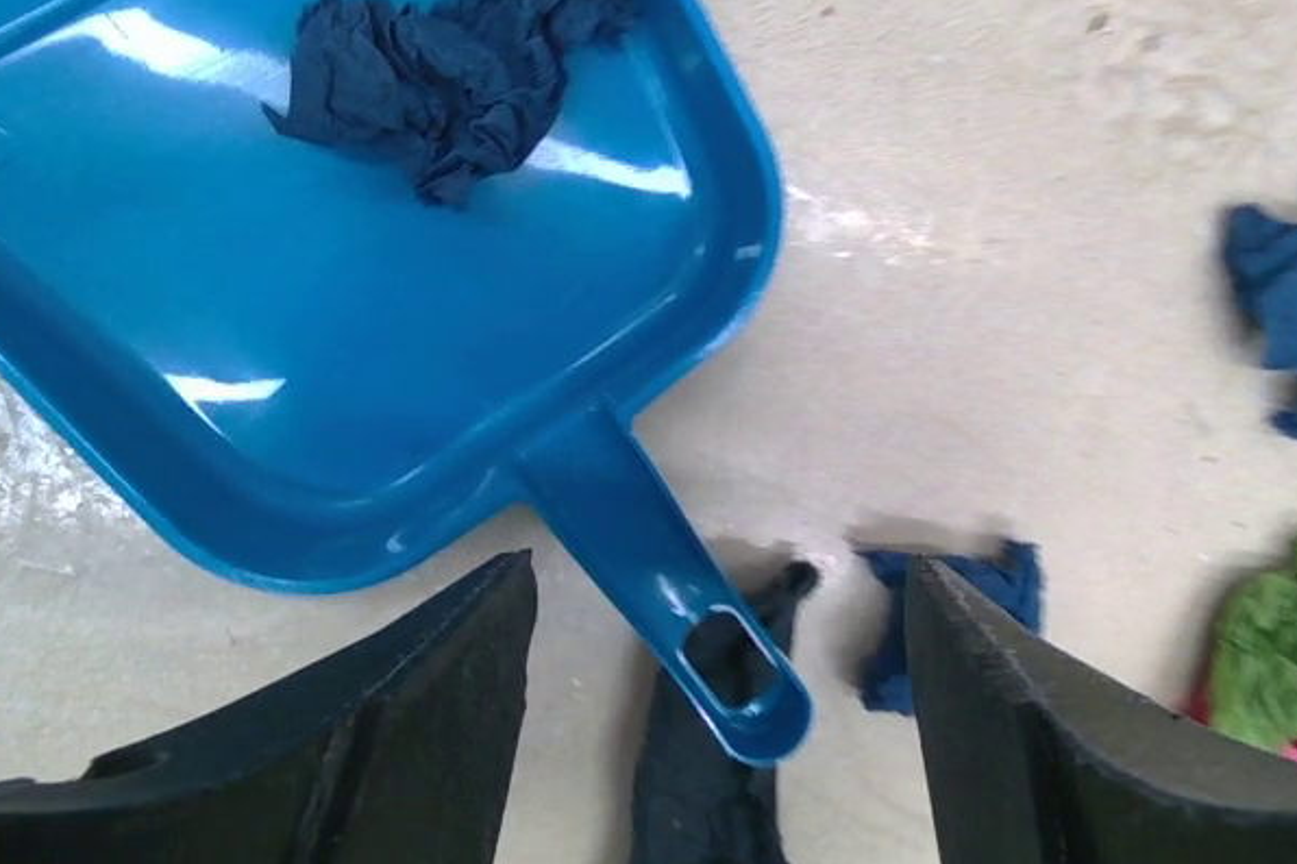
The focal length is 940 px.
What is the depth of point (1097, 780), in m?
0.07
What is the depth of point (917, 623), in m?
0.14
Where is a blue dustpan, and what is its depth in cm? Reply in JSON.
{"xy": [342, 364], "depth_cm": 16.4}
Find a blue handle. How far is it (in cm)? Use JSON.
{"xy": [603, 501], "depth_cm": 17.3}
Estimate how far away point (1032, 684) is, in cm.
9.5
